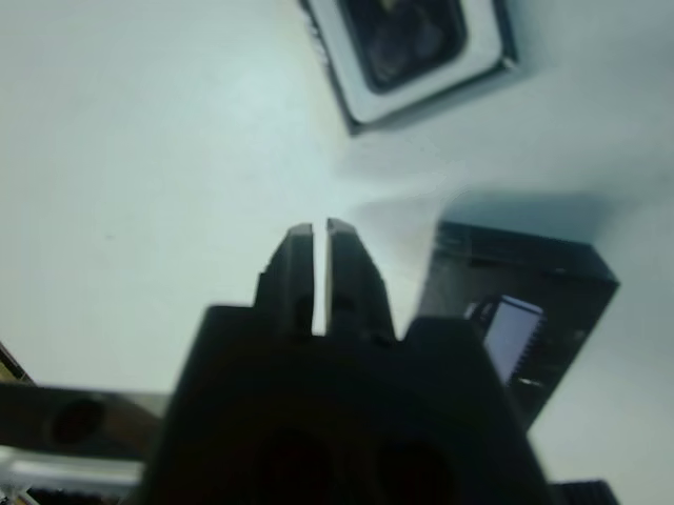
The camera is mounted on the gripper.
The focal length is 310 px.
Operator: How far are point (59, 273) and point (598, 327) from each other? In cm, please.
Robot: 35.5
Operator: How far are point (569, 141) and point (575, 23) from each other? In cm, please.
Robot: 3.4
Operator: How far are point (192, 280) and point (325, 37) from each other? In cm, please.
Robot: 16.0
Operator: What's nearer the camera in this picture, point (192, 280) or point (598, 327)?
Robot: point (598, 327)
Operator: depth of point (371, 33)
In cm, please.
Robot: 9.0
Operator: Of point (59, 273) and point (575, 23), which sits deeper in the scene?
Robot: point (59, 273)
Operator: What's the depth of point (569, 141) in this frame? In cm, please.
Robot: 10.0
